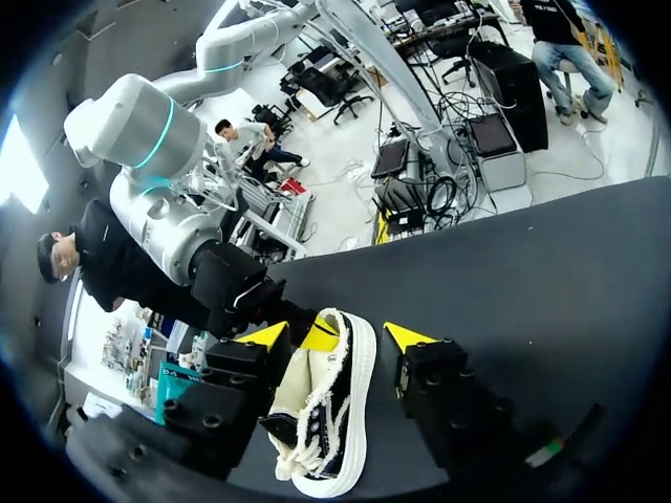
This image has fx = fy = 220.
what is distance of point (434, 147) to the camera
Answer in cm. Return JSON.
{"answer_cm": 95.2}
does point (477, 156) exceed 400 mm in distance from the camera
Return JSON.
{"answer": true}
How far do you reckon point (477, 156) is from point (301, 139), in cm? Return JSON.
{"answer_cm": 348.4}
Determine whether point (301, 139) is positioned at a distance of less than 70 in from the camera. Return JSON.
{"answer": false}
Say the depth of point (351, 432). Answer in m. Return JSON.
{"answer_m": 0.172}
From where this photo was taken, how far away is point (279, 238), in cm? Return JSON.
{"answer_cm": 167.9}
